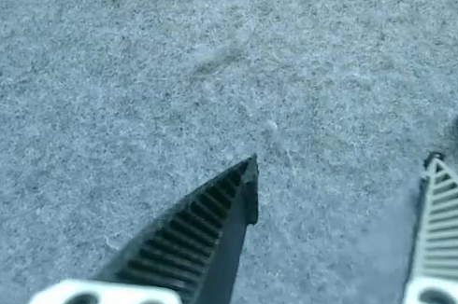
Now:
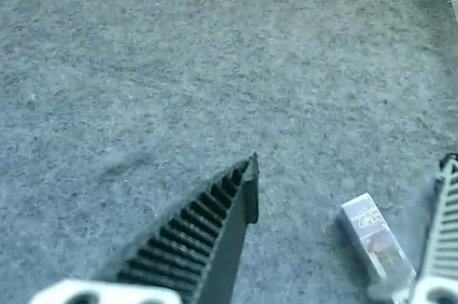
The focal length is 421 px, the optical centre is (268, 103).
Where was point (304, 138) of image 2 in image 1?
[417, 26]
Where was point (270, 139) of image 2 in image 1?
[376, 29]
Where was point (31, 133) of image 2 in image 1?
[119, 33]
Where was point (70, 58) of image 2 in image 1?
out of view
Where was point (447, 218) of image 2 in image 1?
on the gripper
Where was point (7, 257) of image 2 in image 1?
[111, 155]
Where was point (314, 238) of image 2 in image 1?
[430, 140]
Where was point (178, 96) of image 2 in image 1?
out of view
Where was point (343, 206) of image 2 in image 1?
out of view
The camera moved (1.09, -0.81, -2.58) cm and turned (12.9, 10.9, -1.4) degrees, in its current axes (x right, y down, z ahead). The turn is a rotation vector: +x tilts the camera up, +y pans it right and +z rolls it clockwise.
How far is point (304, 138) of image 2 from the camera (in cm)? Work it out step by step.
Same point in image 1: (417, 26)
Lens distortion: small
With the camera's turn undone = (417, 26) rotated by (-12.9, -10.9, 1.4) degrees = (330, 126)
Parallax in x = 330 - 304 = 26 px
Pixels from centre = 330 - 268 = 62 px
Depth = (focal length * move right - pixels from centre * move ahead) / parallax = (421 * 1.09 - 62 * (-2.58)) / 26 = (458.89 - (-159.96)) / 26 = 618.85 / 26 = 23.8 cm
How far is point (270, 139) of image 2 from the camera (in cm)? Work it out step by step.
Same point in image 1: (376, 29)
Lens distortion: small
With the camera's turn undone = (376, 29) rotated by (-12.9, -10.9, 1.4) degrees = (293, 127)
Parallax in x = 293 - 270 = 23 px
Pixels from centre = 293 - 268 = 25 px
Depth = (focal length * move right - pixels from centre * move ahead) / parallax = (421 * 1.09 - 25 * (-2.58)) / 23 = (458.89 - (-64.5)) / 23 = 523.39 / 23 = 22.8 cm
